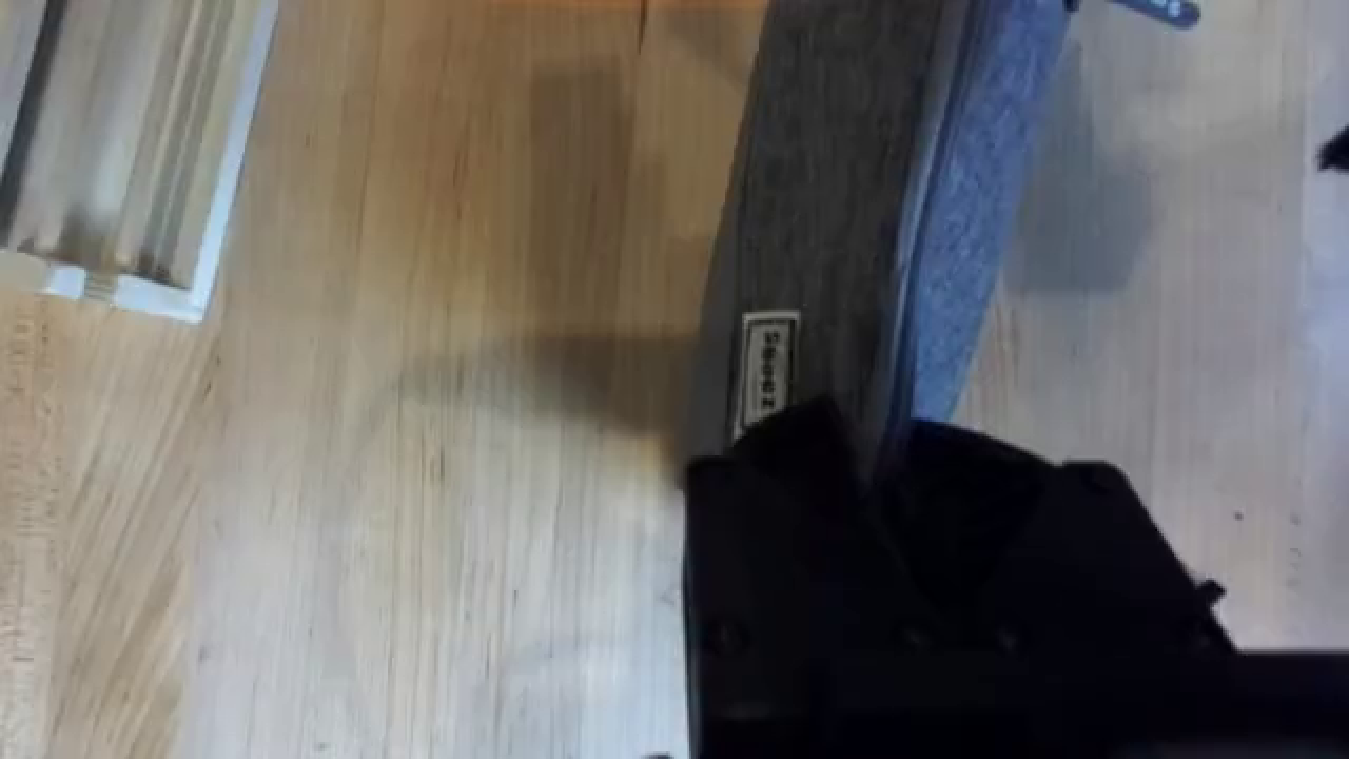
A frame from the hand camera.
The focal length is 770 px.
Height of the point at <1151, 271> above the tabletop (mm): 0
